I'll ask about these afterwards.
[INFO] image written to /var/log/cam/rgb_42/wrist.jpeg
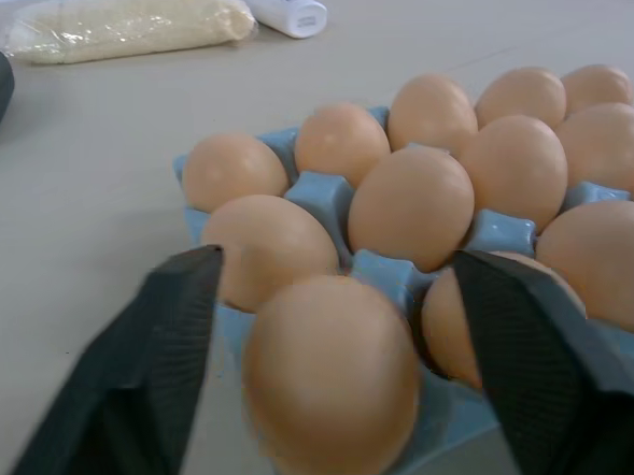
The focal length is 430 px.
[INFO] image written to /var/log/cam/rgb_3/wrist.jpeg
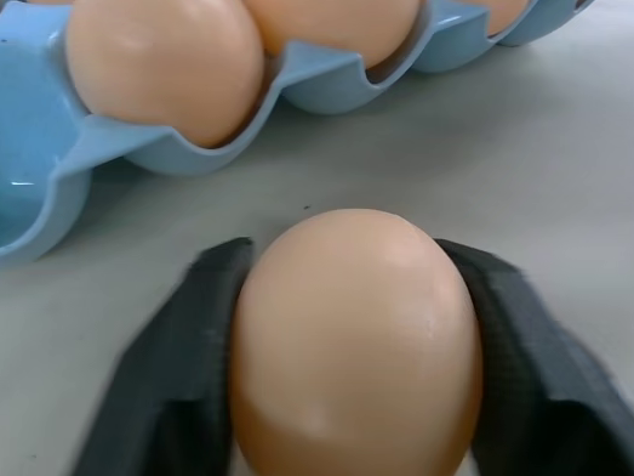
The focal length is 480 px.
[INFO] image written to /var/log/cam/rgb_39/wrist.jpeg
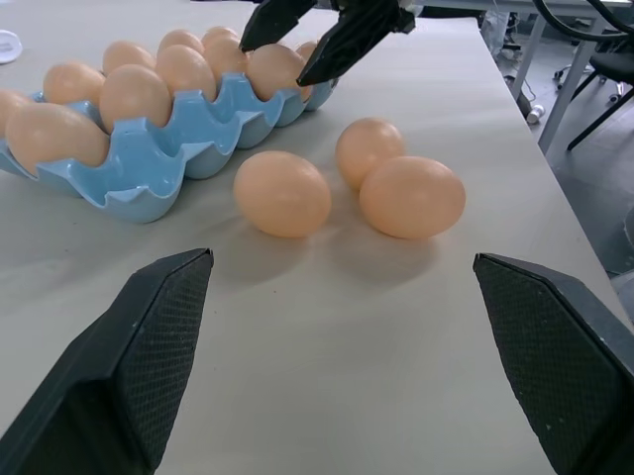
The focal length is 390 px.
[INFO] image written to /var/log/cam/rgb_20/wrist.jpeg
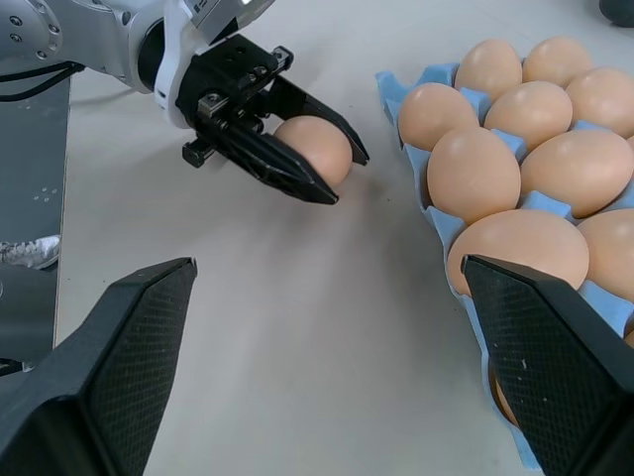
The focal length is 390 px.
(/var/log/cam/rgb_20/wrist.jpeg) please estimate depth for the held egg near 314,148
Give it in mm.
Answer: About 208mm.
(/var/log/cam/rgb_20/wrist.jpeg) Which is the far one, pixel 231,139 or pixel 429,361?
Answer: Pixel 231,139 sits farther back.
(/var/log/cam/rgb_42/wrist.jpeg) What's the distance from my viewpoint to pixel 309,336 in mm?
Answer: About 87mm.
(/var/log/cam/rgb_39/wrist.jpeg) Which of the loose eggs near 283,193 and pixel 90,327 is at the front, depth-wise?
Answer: Pixel 90,327, by the look of it.
